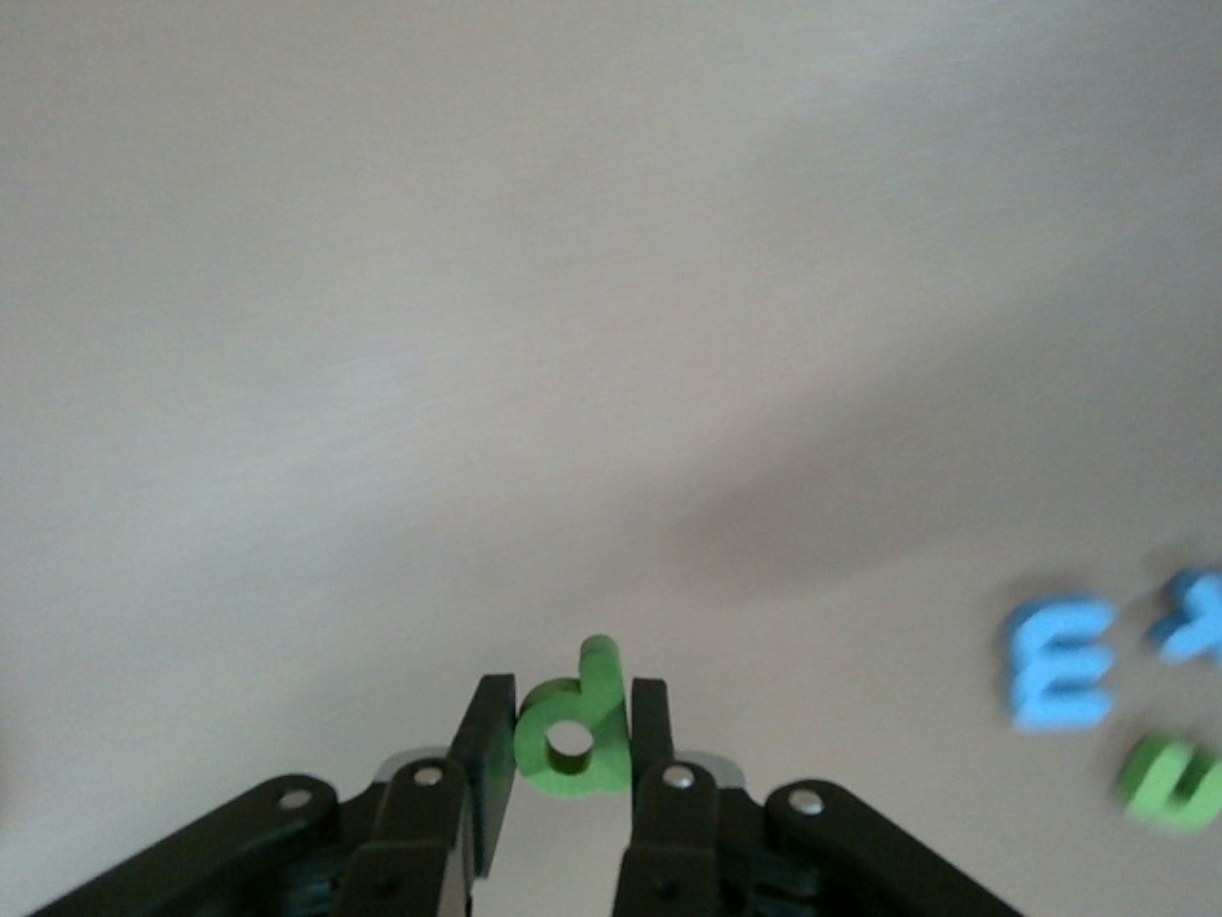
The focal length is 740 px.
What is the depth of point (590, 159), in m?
0.196
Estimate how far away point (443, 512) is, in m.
0.224
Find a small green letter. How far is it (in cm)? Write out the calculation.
Location: (592, 698)
Opposite edges: (518, 722), (624, 713)
Size in the image = √((624 - 518)² + (722 - 713)²) = 106 px
Actual size ≈ 2.2 cm
Distance from the camera = focal length × actual size / size in the image = 740 × 2.2 / 106 = 15.4 cm
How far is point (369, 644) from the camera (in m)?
0.238
